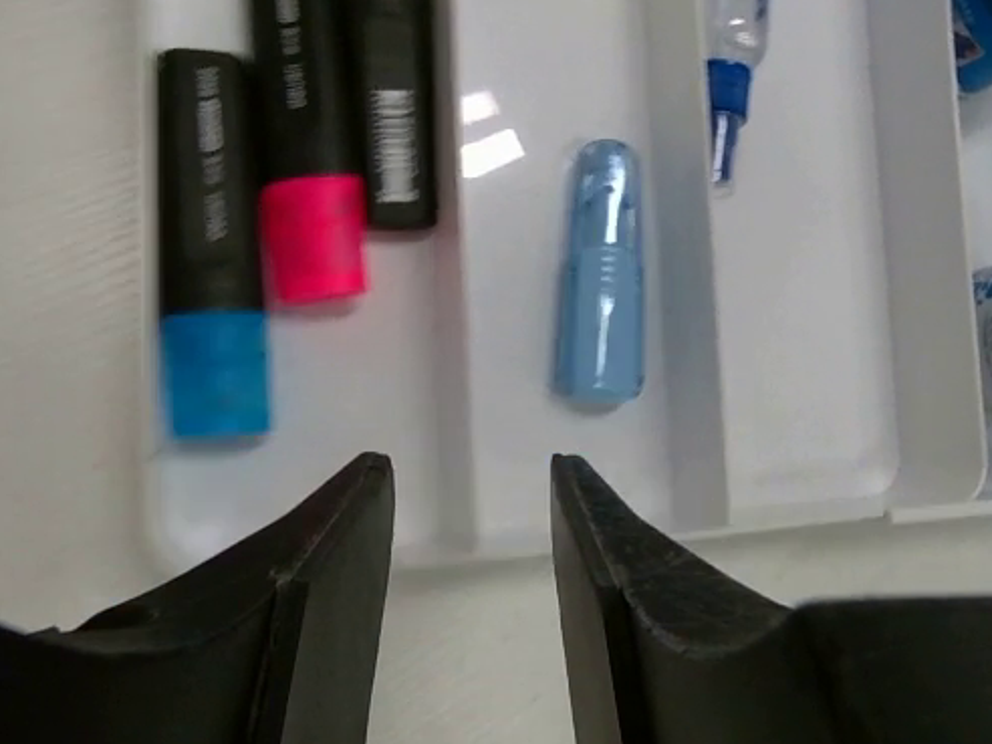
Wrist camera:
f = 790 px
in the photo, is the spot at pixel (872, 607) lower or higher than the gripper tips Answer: lower
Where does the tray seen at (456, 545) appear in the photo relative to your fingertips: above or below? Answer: below
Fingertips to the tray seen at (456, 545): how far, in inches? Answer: 3.7
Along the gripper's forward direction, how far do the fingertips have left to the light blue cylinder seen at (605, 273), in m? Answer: 0.101
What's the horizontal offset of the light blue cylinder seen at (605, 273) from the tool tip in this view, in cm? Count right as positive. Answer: +3.9
